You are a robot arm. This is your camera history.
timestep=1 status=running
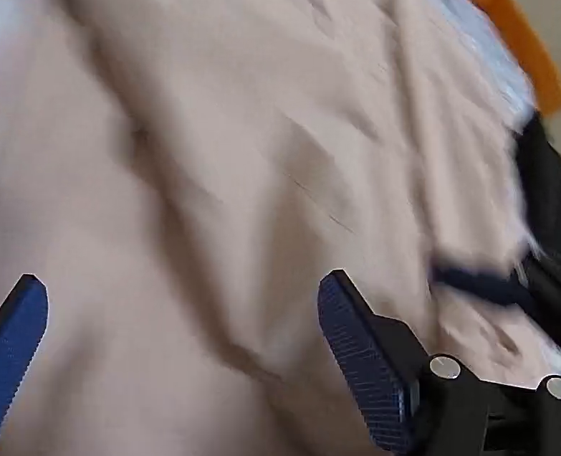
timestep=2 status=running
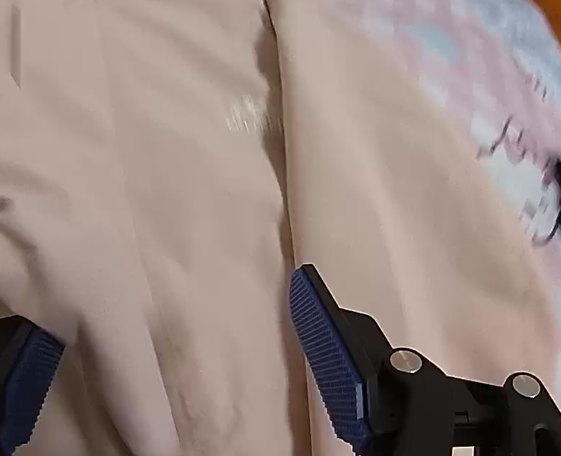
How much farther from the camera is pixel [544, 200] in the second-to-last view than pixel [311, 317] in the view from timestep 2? 50.3 cm.
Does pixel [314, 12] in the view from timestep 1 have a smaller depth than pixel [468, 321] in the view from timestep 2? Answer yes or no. No.
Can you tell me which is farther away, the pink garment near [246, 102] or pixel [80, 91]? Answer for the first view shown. The pink garment near [246, 102].
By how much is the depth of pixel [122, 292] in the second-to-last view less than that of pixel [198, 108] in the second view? 5.8 cm.
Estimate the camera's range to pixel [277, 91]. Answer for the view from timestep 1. 28.4 cm.
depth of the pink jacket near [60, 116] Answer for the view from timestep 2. 19.8 cm.
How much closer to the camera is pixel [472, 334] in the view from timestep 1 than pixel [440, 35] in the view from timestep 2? 15.3 cm.
